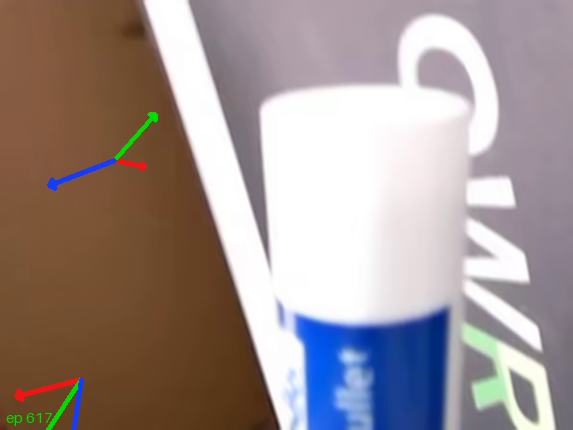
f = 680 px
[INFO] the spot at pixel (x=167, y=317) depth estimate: 56.0 cm
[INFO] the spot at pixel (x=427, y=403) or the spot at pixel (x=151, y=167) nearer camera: the spot at pixel (x=427, y=403)
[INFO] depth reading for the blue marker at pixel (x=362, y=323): 7.2 cm
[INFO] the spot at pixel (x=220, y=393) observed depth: 59.4 cm
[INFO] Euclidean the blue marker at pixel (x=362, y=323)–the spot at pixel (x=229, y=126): 28.4 cm
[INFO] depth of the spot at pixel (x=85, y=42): 49.6 cm
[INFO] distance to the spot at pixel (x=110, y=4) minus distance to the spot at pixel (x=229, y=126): 14.9 cm
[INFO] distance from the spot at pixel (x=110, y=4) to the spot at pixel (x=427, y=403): 47.5 cm
